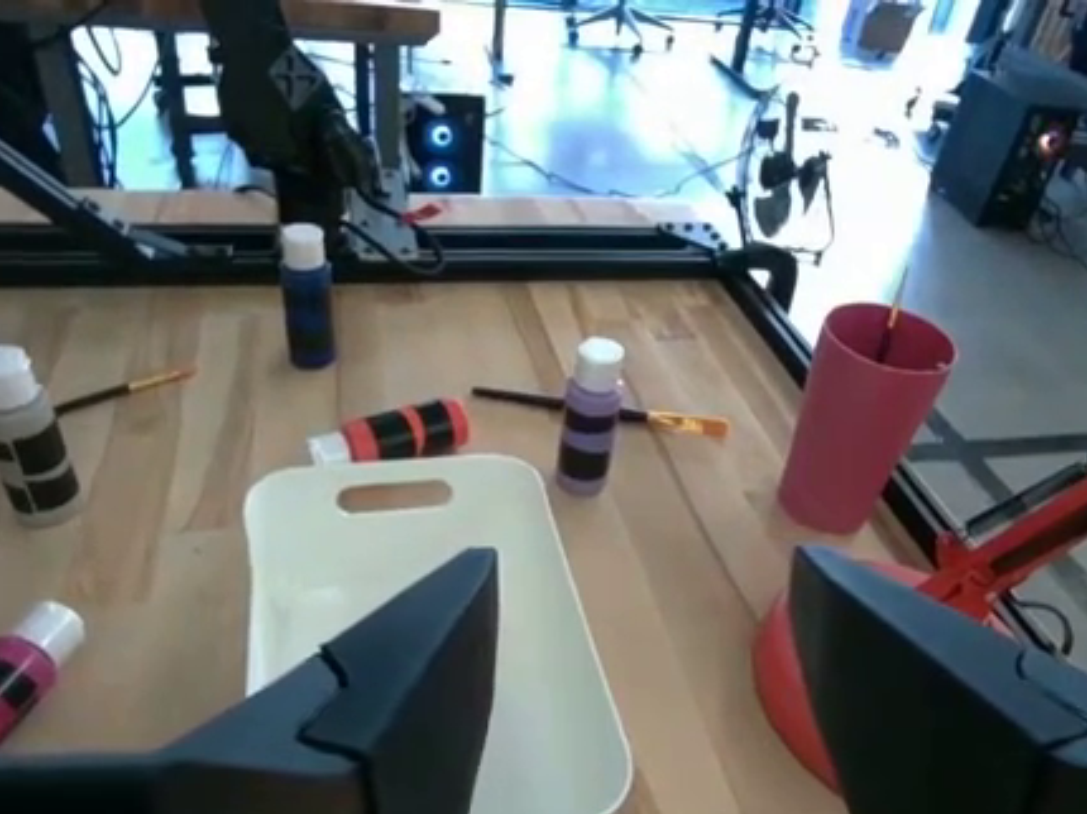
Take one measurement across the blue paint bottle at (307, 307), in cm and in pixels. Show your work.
Physical size ≈ 10.1 cm
Edges: (302, 223), (311, 367)
Size in the image = √((311 - 302)² + (367 - 223)²) = 144 px
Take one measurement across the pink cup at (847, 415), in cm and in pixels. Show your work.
Physical size ≈ 6.3 cm
Edges: (805, 402), (911, 437)
Size in the image = √((911 - 805)² + (437 - 402)²) = 112 px
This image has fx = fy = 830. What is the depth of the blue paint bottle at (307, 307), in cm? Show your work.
Distance from the camera = focal length × physical size / size in the image = 830 × 10.1 / 144 = 58.2 cm
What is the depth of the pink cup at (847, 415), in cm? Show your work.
Distance from the camera = focal length × physical size / size in the image = 830 × 6.3 / 112 = 46.7 cm
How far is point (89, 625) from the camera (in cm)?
40.3
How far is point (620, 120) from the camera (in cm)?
379.4
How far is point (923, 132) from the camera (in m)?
3.971
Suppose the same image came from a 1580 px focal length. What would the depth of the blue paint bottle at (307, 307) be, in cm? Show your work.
Distance from the camera = focal length × physical size / size in the image = 1580 × 10.1 / 144 = 110.8 cm
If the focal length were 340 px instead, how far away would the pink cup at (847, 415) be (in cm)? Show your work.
Distance from the camera = focal length × physical size / size in the image = 340 × 6.3 / 112 = 19.1 cm
